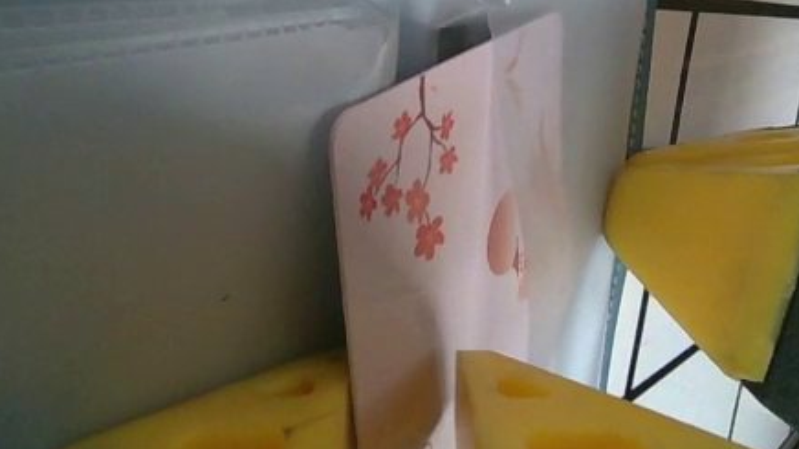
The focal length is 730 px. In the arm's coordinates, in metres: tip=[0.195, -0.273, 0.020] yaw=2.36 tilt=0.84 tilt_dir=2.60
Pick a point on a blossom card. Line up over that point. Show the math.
Blossom card: pixel (438, 208)
Spot straight below the gripper: (408, 383)
Offset right in the image ≈ 0.004 m
Offset up in the image ≈ 0.023 m
Image right, in the arm's axes = (cos(yaw), sin(yaw)) = (cos(2.36), sin(2.36)) = (-0.710, 0.704)
Image up, in the arm's axes = (-sin(yaw), cos(yaw)) = (-0.704, -0.710)
Move = offset right · image right + offset up · image up = 0.004 · (-0.710, 0.704) + 0.023 · (-0.704, -0.710) = (-0.019, -0.014) m
Target = tip + move = (0.195, -0.273) + (-0.019, -0.014) = (0.176, -0.287) m
Distance to move = √((-0.019)² + (-0.014)²) = 0.024 m
Lined up already (within 0.02 m)? 0.024 ≥ 0.02, so no
